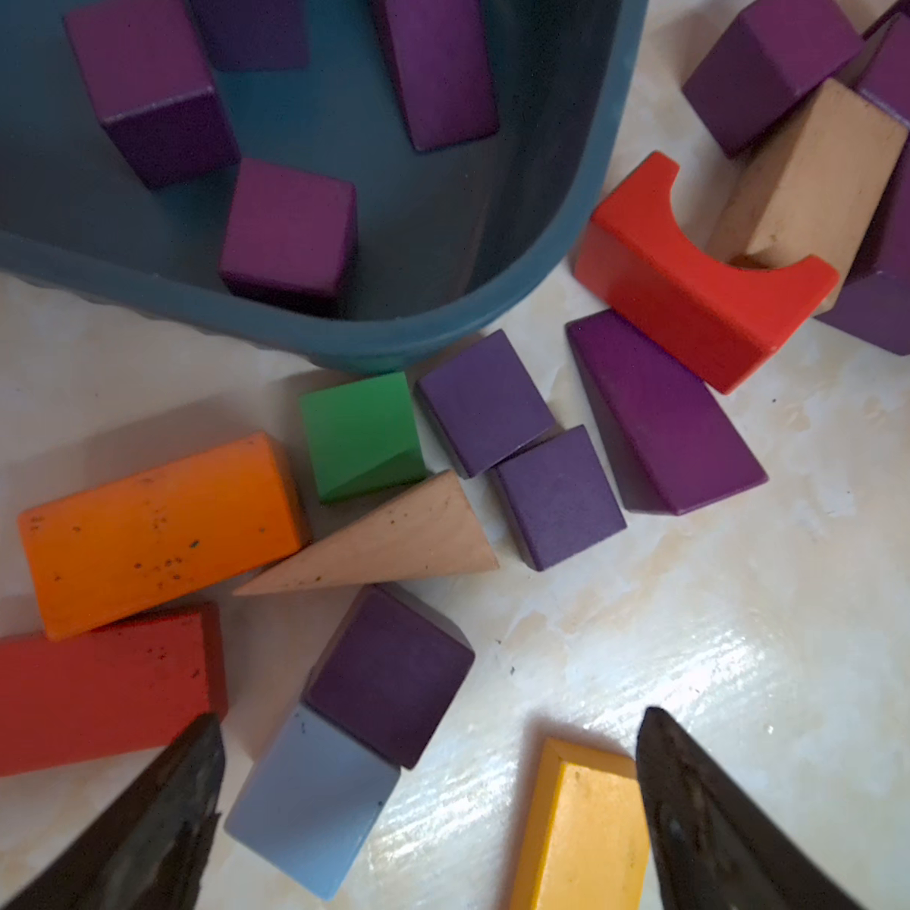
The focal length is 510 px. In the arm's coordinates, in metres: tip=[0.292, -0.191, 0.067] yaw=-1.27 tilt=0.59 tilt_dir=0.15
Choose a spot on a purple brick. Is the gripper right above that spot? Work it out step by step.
Purple brick: at (387, 675)
Spot straight below the gripper: (415, 686)
Gap right in the picture ≈ -0.006 m
Gap up in the picture ≈ 0.003 m
Picture right, in the arm's axes = (cos(yaw), sin(yaw)) = (cos(-1.27), sin(-1.27)) = (0.296, -0.955)
Picture up, in the arm's axes = (-sin(yaw), cos(yaw)) = (0.955, 0.296)
Move = gap right × picture right + gap up × picture up = -0.006 × (0.296, -0.955) + 0.003 × (0.955, 0.296) = (0.001, 0.007) m
Target = tip + move = (0.292, -0.191) + (0.001, 0.007) = (0.293, -0.184) m
Length of the move = √(0.001² + 0.007²) = 0.007 m
Lined up (within 0.02 m)? 0.007 < 0.02, so yes
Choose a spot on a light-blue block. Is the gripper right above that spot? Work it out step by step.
Light-blue block: at (309, 796)
Spot straight below the gripper: (415, 686)
Gap right in the picture ≈ -0.025 m
Gap up in the picture ≈ -0.022 m
Picture right, in the arm's axes = (cos(yaw), sin(yaw)) = (cos(-1.27), sin(-1.27)) = (0.296, -0.955)
Picture up, in the arm's axes = (-sin(yaw), cos(yaw)) = (0.955, 0.296)
Move = gap right × picture right + gap up × picture up = -0.025 × (0.296, -0.955) + (-0.022) × (0.955, 0.296) = (-0.028, 0.017) m
Target = tip + move = (0.292, -0.191) + (-0.028, 0.017) = (0.264, -0.174) m
Length of the move = √((-0.028)² + 0.017²) = 0.033 m
Lined up (within 0.02 m)? 0.033 ≥ 0.02, so no
